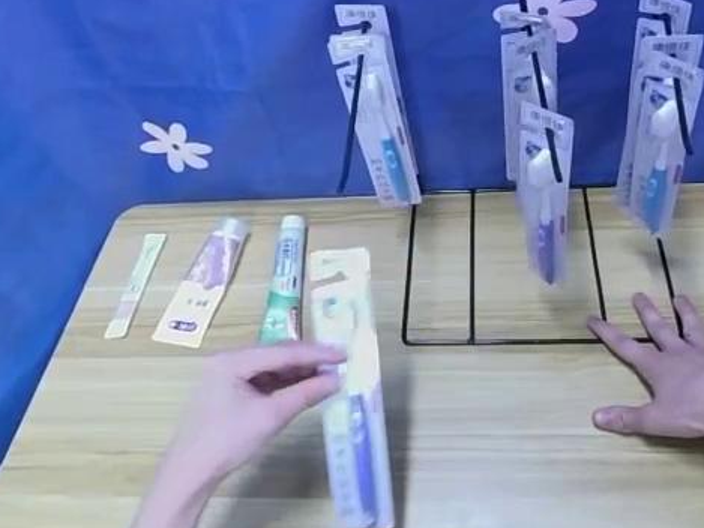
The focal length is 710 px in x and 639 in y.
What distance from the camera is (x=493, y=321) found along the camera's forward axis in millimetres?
673

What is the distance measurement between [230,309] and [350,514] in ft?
0.91

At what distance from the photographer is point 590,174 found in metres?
0.74

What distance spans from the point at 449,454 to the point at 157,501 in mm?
240

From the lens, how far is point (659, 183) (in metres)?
0.55

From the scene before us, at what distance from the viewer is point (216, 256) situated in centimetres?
75.8

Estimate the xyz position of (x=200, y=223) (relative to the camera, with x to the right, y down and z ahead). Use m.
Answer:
(-0.174, -0.053, 0.833)

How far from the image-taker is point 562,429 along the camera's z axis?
598 millimetres

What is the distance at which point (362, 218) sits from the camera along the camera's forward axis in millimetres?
793

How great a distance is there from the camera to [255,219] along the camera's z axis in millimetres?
817

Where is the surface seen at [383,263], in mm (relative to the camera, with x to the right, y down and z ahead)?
(33, -1, 743)

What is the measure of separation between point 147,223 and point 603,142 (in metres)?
0.52

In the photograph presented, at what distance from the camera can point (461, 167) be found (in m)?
0.76

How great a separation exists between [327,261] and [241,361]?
0.10 metres

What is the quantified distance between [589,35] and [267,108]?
0.995 feet

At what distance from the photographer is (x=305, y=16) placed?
0.57 meters

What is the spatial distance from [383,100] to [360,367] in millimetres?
230

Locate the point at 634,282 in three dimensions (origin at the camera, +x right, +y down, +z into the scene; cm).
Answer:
(27.3, 2.0, 67.0)
